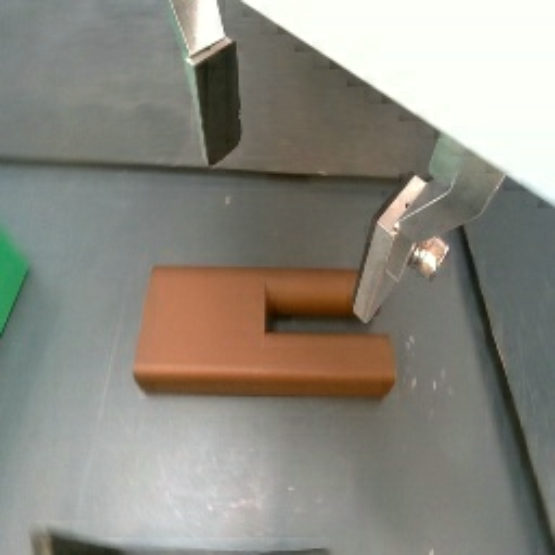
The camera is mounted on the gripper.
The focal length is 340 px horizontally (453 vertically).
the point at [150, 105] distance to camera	10.8in
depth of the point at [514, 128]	2.4in
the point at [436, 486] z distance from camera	7.4in
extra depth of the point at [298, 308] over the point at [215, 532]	1.7in
